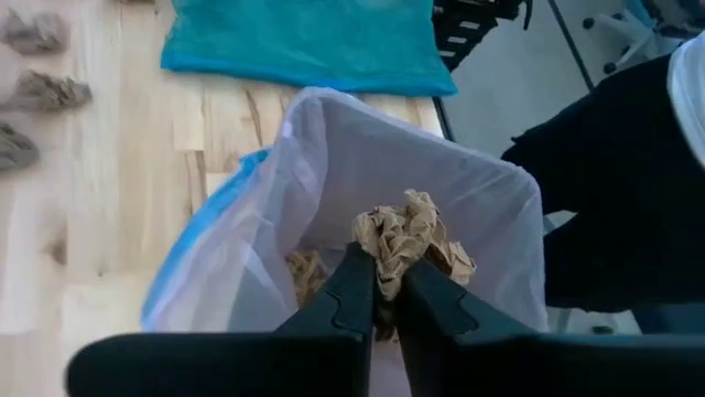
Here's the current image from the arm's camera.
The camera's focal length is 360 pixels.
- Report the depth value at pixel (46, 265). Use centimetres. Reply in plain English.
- I'd estimate 33.7 centimeters.
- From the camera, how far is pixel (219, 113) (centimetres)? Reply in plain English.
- Looks like 45.7 centimeters.
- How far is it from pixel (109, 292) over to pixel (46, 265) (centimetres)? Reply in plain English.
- About 6.1 centimeters.
